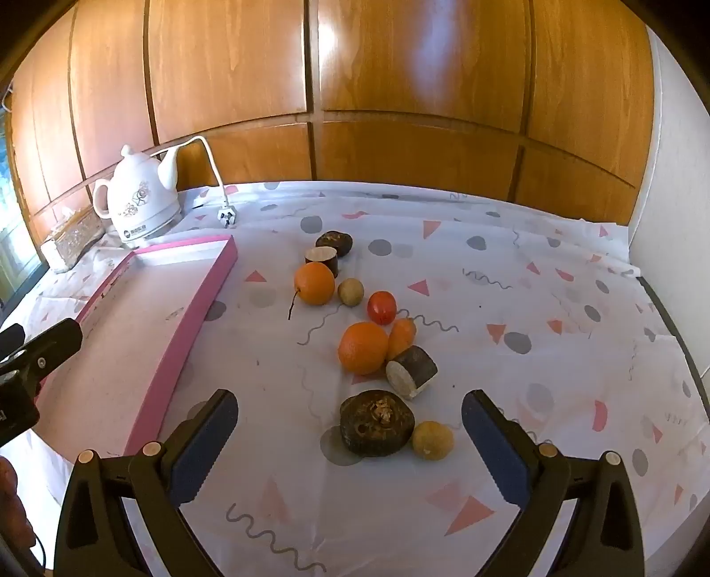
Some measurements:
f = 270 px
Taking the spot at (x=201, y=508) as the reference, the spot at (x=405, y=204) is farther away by 310 mm.
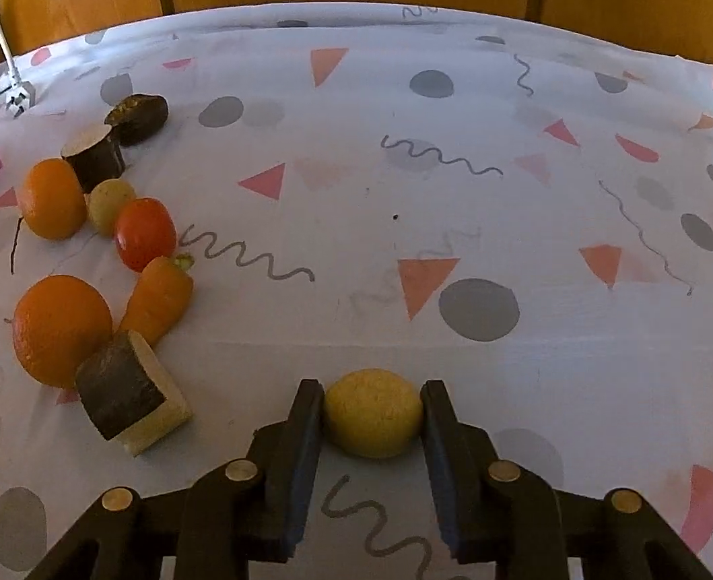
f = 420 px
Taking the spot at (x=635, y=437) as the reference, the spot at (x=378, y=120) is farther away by 118 mm.
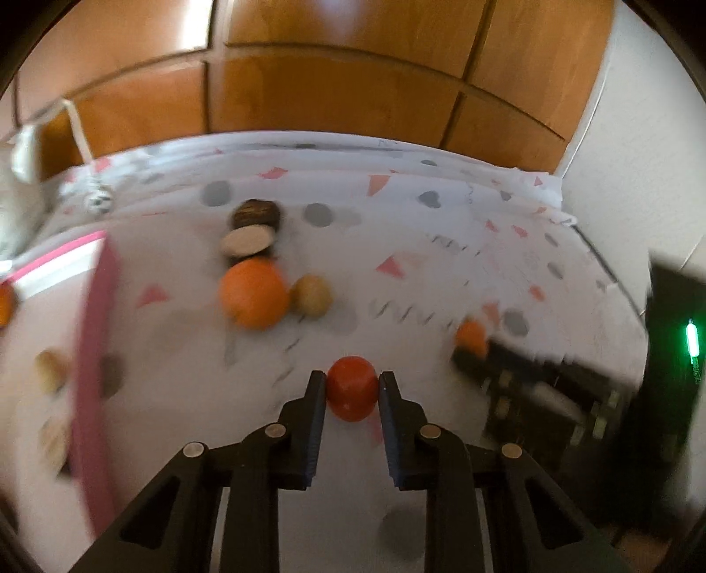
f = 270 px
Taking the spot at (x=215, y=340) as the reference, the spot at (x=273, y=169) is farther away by 137 mm.
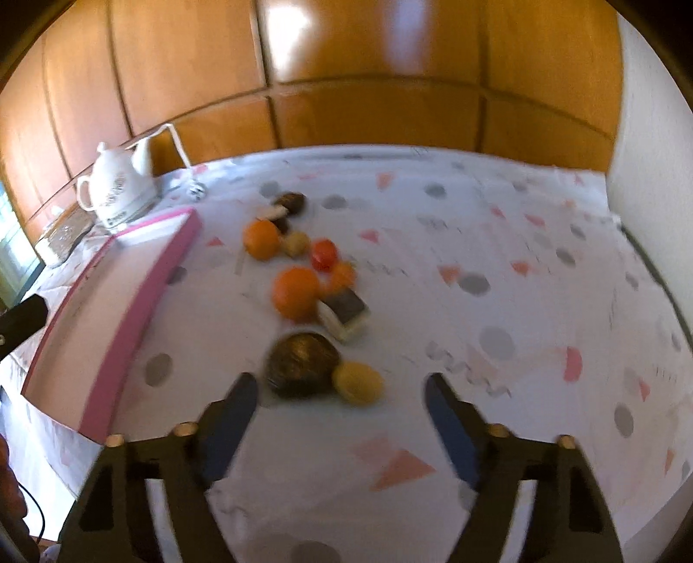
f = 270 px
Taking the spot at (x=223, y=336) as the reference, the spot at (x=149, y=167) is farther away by 192 mm.
